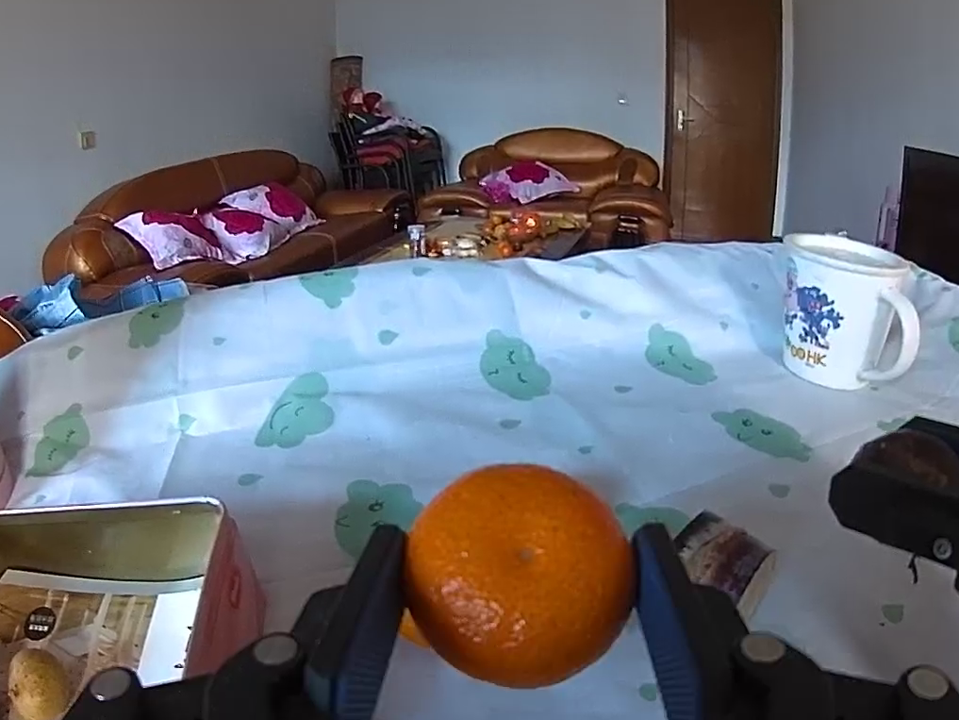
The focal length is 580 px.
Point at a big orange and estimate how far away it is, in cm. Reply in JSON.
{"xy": [520, 588], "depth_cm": 9.8}
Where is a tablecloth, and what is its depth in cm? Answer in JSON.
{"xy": [442, 390], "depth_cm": 36.7}
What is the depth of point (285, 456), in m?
0.302
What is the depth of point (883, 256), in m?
0.368
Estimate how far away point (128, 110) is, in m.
2.186
